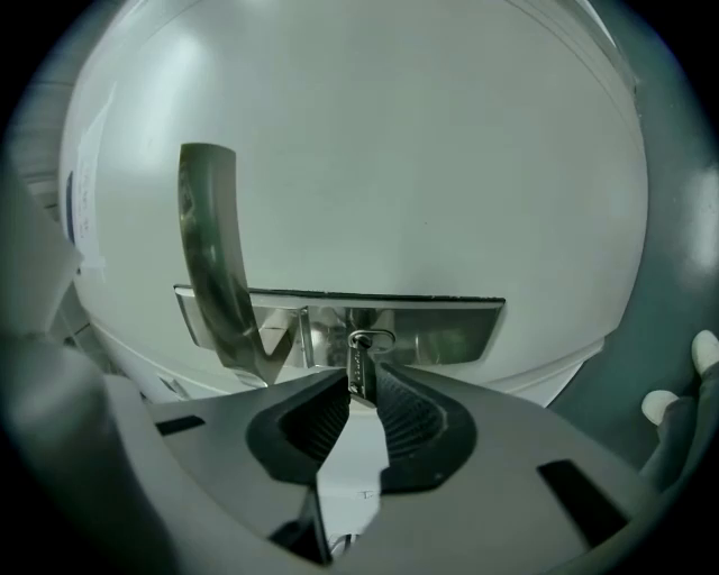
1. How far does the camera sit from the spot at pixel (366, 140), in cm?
~9.8 centimeters
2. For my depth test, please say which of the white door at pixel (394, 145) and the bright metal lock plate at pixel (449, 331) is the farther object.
The bright metal lock plate
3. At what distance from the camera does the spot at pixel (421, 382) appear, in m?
~0.077 meters
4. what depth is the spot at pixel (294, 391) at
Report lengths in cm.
~7.0 centimeters
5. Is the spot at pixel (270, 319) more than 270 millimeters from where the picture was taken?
No
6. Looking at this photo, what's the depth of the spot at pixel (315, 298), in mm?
~138 millimeters
